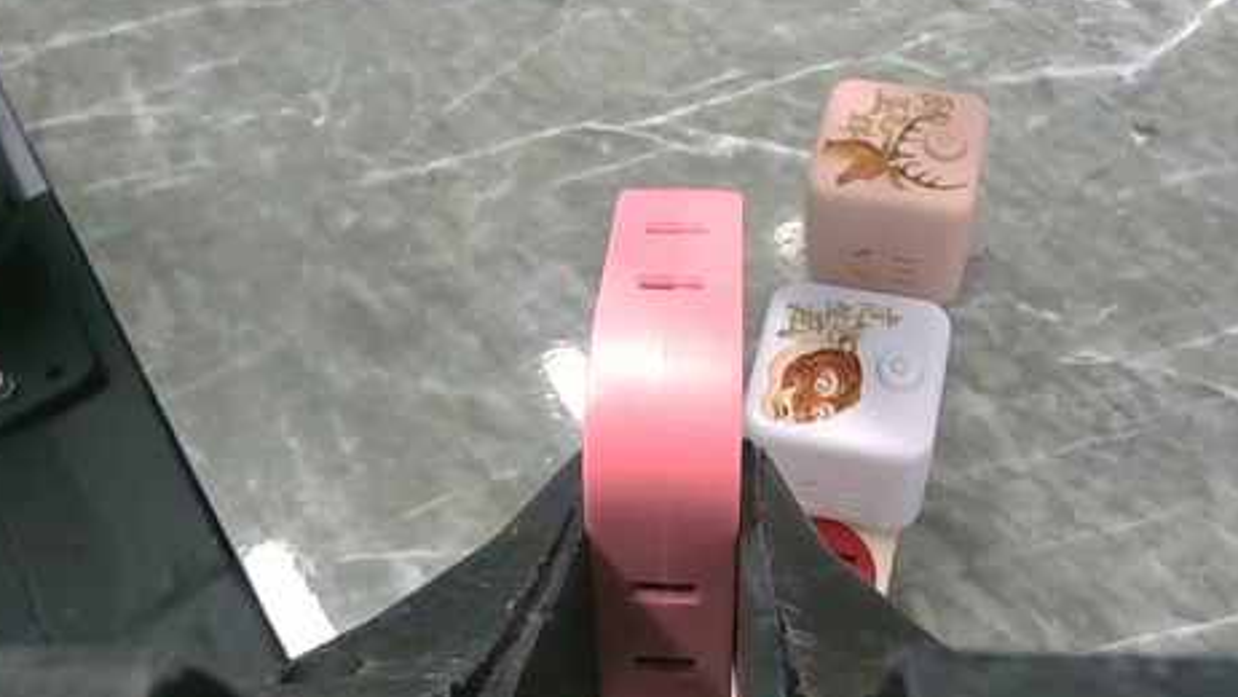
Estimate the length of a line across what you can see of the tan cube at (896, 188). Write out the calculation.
True span ≈ 5.7 cm
Endpoints: (808, 174), (977, 202)
Apparent span = √((977 - 808)² + (202 - 174)²) = 171 px
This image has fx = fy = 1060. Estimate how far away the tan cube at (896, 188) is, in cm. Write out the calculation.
Distance = focal length × true span / apparent span = 1060 × 5.7 / 171 = 35.3 cm
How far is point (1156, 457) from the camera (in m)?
0.395
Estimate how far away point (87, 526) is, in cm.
39.4
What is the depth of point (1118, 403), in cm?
40.7
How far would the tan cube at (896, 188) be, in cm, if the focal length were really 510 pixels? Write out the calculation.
Distance = focal length × true span / apparent span = 510 × 5.7 / 171 = 17.0 cm
